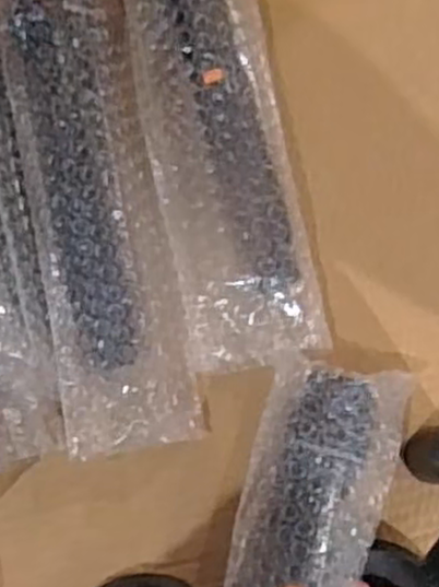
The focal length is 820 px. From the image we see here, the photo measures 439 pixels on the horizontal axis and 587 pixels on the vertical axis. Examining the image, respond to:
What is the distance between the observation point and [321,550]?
16.29 inches

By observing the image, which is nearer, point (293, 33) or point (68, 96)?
point (68, 96)

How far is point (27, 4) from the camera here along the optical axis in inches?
19.27

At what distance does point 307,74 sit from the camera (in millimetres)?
532

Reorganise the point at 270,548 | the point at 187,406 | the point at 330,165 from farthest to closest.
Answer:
the point at 330,165 > the point at 187,406 > the point at 270,548

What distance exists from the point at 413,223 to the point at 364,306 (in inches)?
2.44

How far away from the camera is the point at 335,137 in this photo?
523mm

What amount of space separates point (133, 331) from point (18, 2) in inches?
7.98

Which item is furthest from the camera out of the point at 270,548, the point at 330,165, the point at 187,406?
the point at 330,165

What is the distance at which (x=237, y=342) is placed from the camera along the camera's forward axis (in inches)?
18.69

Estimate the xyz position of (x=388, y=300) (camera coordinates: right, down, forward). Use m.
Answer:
(0.103, 0.004, 0.506)

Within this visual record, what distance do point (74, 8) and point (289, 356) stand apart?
23.4cm

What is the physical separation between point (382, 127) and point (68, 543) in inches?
12.57

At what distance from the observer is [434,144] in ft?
1.73

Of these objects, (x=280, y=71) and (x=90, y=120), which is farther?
(x=280, y=71)

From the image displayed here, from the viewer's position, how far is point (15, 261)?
447mm

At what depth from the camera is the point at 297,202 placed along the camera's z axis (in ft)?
1.63

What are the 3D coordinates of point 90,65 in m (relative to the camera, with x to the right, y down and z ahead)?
(-0.074, -0.129, 0.482)

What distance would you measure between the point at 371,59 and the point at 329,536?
301 millimetres

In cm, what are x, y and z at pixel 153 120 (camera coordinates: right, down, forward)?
(-3.8, -10.0, 49.1)

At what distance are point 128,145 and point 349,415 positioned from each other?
0.20m

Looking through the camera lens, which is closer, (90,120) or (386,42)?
(90,120)

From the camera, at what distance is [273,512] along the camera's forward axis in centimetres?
42.8
